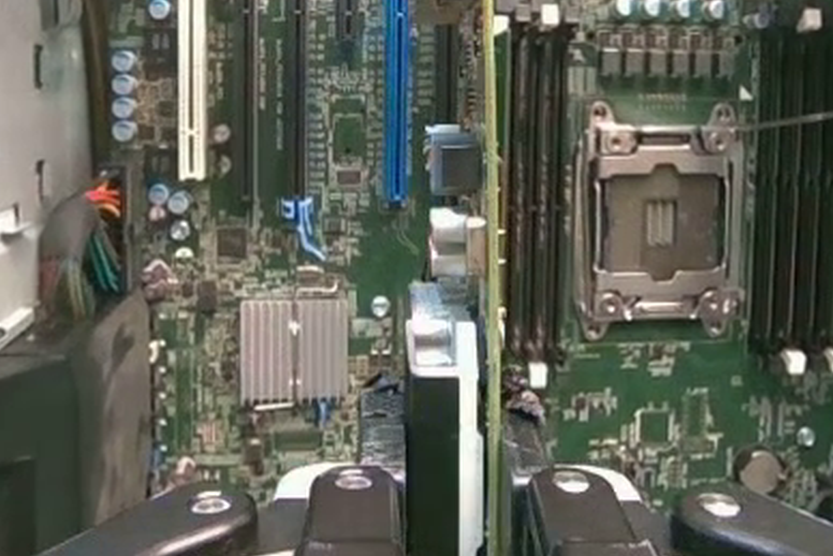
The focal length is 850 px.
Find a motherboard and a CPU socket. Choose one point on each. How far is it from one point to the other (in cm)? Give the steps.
Motherboard: at (677, 24), depth ≈ 36.3 cm
CPU socket: at (658, 189), depth ≈ 36.4 cm
Gap in the image plane ≈ 7.2 cm
Depth gap = 36.4 - 36.3 = 0.1 cm
Straight-line distance = √(gap in the image plane² + depth gap²) = √(7.2² + 0.1²) = 7.2 cm
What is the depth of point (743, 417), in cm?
37.9
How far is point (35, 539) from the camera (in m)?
0.22
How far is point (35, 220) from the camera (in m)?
0.28
